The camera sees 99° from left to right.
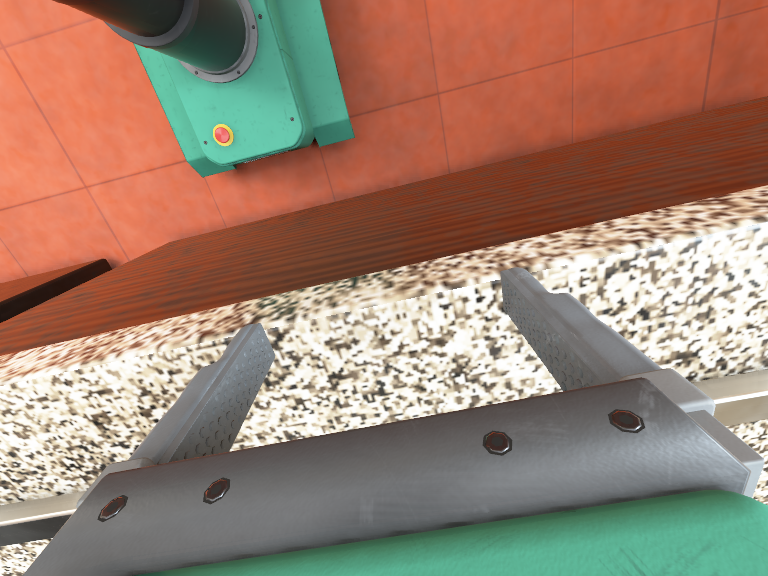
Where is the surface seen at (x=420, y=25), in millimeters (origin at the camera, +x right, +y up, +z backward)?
(98, 708, -880)

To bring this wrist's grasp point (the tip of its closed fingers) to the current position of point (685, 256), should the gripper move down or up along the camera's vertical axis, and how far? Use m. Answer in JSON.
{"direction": "up", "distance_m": 0.030}

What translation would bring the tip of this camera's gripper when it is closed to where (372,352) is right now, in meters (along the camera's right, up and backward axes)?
(-0.006, -0.026, -0.043)

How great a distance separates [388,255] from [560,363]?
0.350 metres

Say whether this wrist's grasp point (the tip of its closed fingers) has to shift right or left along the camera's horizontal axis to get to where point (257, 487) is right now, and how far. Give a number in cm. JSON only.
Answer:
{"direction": "left", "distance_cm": 2.1}

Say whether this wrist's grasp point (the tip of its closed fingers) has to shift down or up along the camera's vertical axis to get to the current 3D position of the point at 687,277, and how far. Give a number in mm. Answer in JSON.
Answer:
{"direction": "up", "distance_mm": 19}

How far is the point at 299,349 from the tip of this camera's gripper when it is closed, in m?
0.069

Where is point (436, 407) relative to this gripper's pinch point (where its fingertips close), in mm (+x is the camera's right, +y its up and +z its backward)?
(36, -65, -62)

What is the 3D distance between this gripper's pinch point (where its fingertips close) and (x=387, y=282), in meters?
0.053

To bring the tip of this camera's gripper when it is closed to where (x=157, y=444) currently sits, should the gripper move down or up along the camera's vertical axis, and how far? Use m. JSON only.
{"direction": "down", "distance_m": 0.031}

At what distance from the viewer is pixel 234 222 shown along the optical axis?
1094 millimetres

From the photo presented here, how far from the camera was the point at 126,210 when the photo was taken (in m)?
1.074

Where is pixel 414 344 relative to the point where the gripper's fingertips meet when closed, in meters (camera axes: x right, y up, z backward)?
(0.019, -0.021, -0.041)

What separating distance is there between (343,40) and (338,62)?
2.08 inches

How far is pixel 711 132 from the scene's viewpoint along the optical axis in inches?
26.14

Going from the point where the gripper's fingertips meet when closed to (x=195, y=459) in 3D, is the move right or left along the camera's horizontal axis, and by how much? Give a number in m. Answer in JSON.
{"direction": "left", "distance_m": 0.038}

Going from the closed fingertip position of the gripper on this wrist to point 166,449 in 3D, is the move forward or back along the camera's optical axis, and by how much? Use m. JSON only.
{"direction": "back", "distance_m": 0.062}

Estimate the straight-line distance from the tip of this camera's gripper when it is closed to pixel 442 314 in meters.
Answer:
0.048

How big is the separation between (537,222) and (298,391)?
14.22 inches

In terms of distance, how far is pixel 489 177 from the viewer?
0.789 meters
